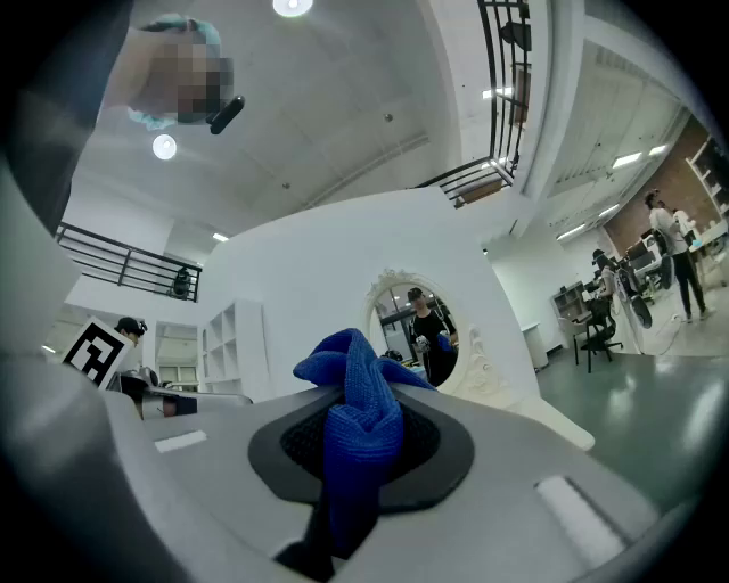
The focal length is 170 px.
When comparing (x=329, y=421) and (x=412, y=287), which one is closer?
(x=329, y=421)

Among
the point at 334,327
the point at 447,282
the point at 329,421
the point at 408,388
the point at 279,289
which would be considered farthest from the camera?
the point at 279,289

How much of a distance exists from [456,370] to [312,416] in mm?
815

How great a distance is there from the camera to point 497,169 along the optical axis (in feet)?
6.948

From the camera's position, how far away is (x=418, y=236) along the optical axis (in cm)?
91.5

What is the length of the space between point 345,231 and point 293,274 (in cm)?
53.4

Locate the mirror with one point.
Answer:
(417, 331)

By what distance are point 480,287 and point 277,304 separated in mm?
1387

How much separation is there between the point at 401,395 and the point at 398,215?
3.581 feet

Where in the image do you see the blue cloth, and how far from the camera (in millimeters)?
[359,421], 65 millimeters

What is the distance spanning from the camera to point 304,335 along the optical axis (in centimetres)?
111.5

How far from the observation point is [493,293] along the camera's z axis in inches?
27.35

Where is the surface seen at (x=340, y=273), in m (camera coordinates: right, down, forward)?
(-0.152, -0.144, 1.091)

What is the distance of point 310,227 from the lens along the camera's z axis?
4.408ft

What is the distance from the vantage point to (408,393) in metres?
0.082

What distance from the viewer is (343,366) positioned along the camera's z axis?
98 mm

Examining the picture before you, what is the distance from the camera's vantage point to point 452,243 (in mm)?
826

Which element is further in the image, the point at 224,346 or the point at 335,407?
the point at 224,346

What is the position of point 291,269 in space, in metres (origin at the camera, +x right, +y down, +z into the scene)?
(-0.589, -0.219, 1.326)
